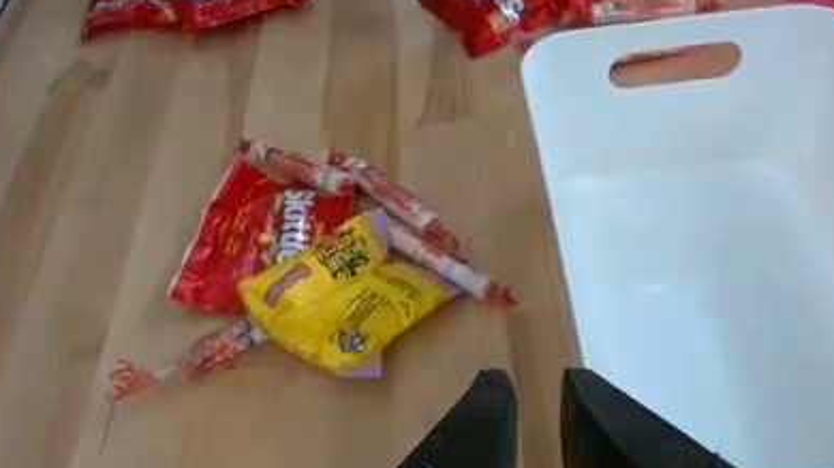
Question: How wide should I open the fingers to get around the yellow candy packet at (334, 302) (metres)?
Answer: About 0.059 m, judging by the image.

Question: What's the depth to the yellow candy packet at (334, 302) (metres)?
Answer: It's roughly 0.281 m from the lens.

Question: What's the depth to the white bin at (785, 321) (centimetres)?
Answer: Its depth is about 28.4 cm.

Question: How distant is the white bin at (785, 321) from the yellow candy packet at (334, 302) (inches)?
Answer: Around 7.3 in, point to point.

